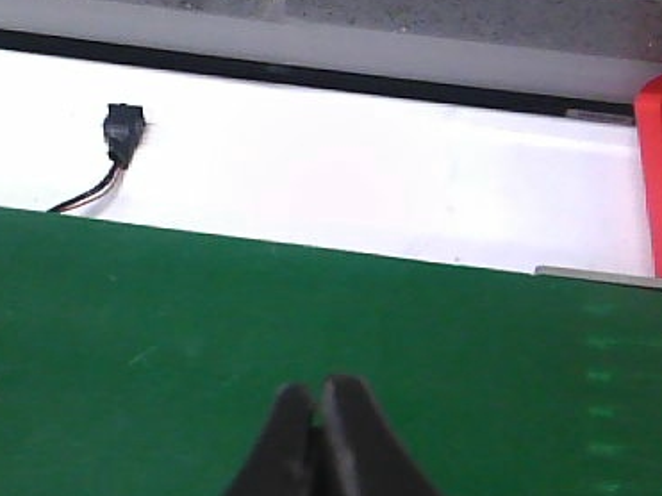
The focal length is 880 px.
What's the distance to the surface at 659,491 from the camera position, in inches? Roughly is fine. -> 12 in
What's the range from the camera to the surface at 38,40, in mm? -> 560 mm
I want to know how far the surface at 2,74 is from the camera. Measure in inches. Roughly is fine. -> 21 in
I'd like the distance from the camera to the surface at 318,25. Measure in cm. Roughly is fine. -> 50 cm
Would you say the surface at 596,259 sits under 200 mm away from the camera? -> nope
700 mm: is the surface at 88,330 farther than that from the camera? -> nope
